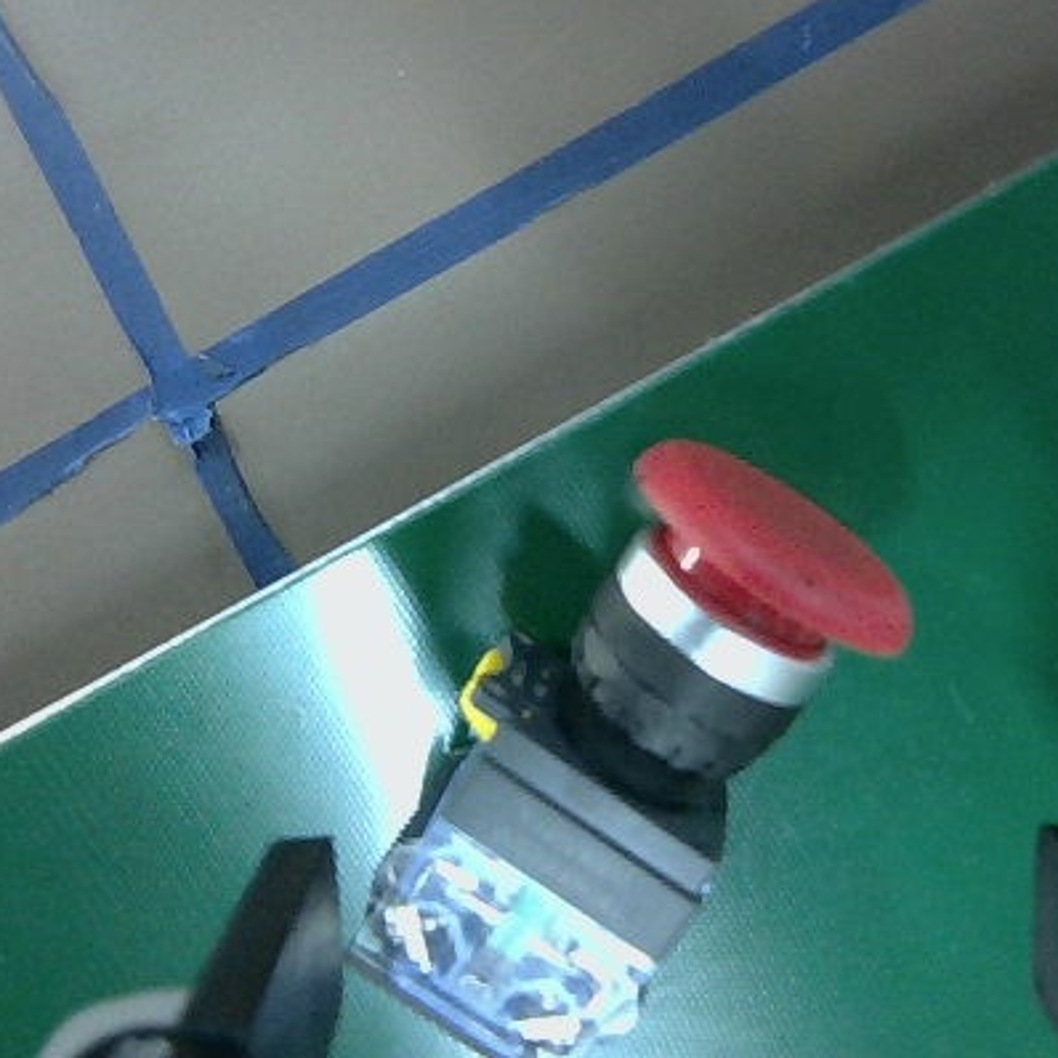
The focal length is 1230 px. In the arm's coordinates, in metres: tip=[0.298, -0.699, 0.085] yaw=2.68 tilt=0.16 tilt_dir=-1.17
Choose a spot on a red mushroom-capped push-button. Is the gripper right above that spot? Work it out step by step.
Red mushroom-capped push-button: pixel (780, 572)
Where the gripper would land: (679, 867)
Gap right in the image ≈ 0.014 m
Gap up in the image ≈ 0.039 m
Image right, in the arm's axes = (cos(yaw), sin(yaw)) = (cos(2.68), sin(2.68)) = (-0.895, 0.445)
Image up, in the arm's axes = (-sin(yaw), cos(yaw)) = (-0.445, -0.895)
Move = gap right · image right + gap up · image up = 0.014 · (-0.895, 0.445) + 0.039 · (-0.445, -0.895) = (-0.030, -0.029) m
New position = tip + move = (0.298, -0.699) + (-0.030, -0.029) = (0.268, -0.728) m
Distance to move = √((-0.030)² + (-0.029)²) = 0.042 m
Lined up (within 0.02 m)? 0.042 ≥ 0.02, so no
